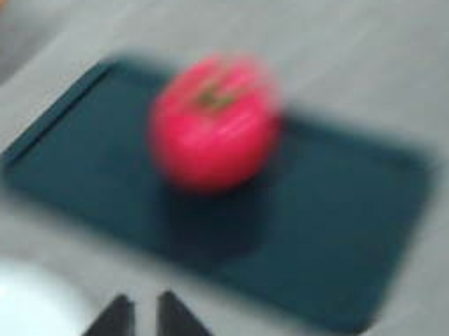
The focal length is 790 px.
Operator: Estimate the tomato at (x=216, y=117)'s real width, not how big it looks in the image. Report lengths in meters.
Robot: 0.084 m
